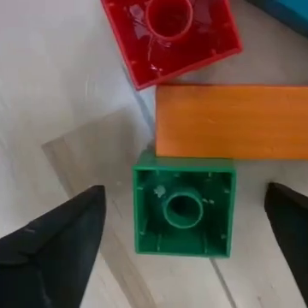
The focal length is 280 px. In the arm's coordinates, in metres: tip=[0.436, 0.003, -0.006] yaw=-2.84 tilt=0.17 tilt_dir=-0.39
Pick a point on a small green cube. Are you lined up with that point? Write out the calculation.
Small green cube: pixel (183, 212)
Going straight down, the gripper lands at: (194, 200)
Offset right in the picture ≈ -0.004 m
Offset up in the picture ≈ 0.002 m
Picture right, in the arm's axes = (cos(yaw), sin(yaw)) = (cos(-2.84), sin(-2.84)) = (-0.955, -0.297)
Picture up, in the arm's axes = (-sin(yaw), cos(yaw)) = (0.297, -0.955)
Move = offset right × picture right + offset up × picture up = -0.004 × (-0.955, -0.297) + 0.002 × (0.297, -0.955) = (0.004, -0.001) m
Goal = tip + move = (0.436, 0.003) + (0.004, -0.001) = (0.440, 0.002) m
Distance to move = √(0.004² + (-0.001)²) = 0.004 m
Lined up (within 0.02 m)? 0.004 < 0.02, so yes
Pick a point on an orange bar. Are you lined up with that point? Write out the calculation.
Orange bar: pixel (273, 121)
Going straight down, the gripper lands at: (194, 200)
Offset right in the picture ≈ 0.024 m
Offset up in the picture ≈ 0.032 m
Picture right, in the arm's axes = (cos(yaw), sin(yaw)) = (cos(-2.84), sin(-2.84)) = (-0.955, -0.297)
Picture up, in the arm's axes = (-sin(yaw), cos(yaw)) = (0.297, -0.955)
Move = offset right × picture right + offset up × picture up = 0.024 × (-0.955, -0.297) + 0.032 × (0.297, -0.955) = (-0.013, -0.038) m
Goal = tip + move = (0.436, 0.003) + (-0.013, -0.038) = (0.423, -0.035) m
Distance to move = √((-0.013)² + (-0.038)²) = 0.040 m
Lined up (within 0.02 m)? 0.040 ≥ 0.02, so no
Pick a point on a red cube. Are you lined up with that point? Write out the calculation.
Red cube: pixel (170, 33)
Going straight down, the gripper lands at: (194, 200)
Offset right in the picture ≈ -0.008 m
Offset up in the picture ≈ 0.058 m
Picture right, in the arm's axes = (cos(yaw), sin(yaw)) = (cos(-2.84), sin(-2.84)) = (-0.955, -0.297)
Picture up, in the arm's axes = (-sin(yaw), cos(yaw)) = (0.297, -0.955)
Move = offset right × picture right + offset up × picture up = -0.008 × (-0.955, -0.297) + 0.058 × (0.297, -0.955) = (0.025, -0.053) m
Goal = tip + move = (0.436, 0.003) + (0.025, -0.053) = (0.461, -0.050) m
Distance to move = √(0.025² + (-0.053)²) = 0.059 m
Lined up (within 0.02 m)? 0.059 ≥ 0.02, so no
